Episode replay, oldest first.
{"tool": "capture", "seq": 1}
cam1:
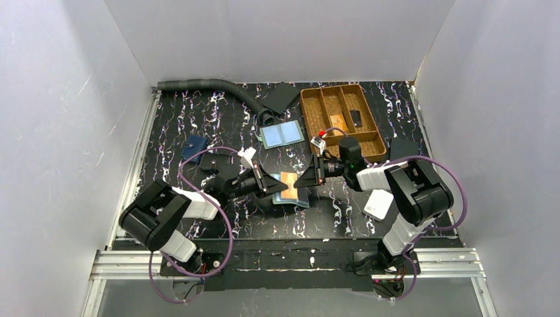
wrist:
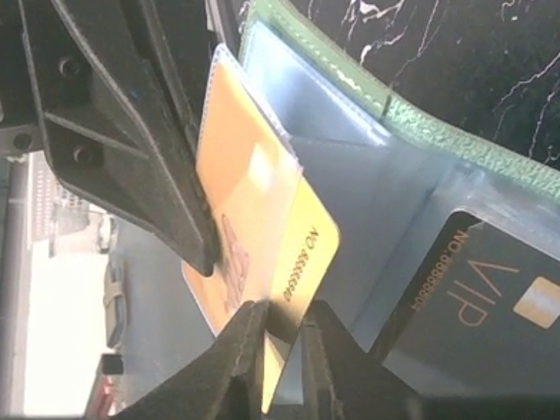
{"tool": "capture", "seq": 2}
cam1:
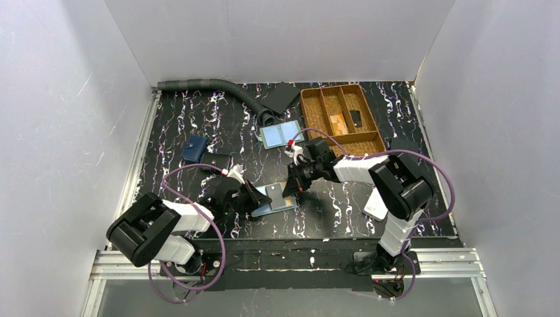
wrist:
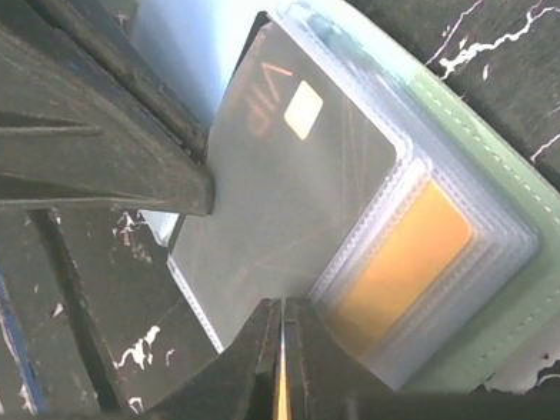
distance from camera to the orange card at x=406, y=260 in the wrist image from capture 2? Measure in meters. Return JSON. {"value_m": 0.127}
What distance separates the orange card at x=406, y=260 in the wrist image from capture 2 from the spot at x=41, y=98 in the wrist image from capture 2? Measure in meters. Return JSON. {"value_m": 0.101}
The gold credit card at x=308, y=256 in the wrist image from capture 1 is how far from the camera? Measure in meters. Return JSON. {"value_m": 0.122}
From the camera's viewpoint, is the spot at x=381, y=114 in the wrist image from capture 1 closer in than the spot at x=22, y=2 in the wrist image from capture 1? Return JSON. {"value": true}
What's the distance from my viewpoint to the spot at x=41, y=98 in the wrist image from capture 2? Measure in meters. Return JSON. {"value_m": 0.161}
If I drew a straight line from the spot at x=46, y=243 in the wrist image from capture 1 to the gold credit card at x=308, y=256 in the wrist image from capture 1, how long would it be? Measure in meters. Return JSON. {"value_m": 0.977}
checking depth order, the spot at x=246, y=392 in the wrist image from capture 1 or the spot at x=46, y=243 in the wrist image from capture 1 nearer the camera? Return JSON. {"value": "spot at x=246, y=392 in the wrist image from capture 1"}
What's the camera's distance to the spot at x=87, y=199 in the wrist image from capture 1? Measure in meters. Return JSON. {"value_m": 0.198}
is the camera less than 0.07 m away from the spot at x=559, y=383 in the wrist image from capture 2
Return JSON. {"value": false}
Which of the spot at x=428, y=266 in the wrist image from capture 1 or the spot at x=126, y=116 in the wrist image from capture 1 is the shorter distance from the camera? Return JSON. {"value": "spot at x=428, y=266 in the wrist image from capture 1"}
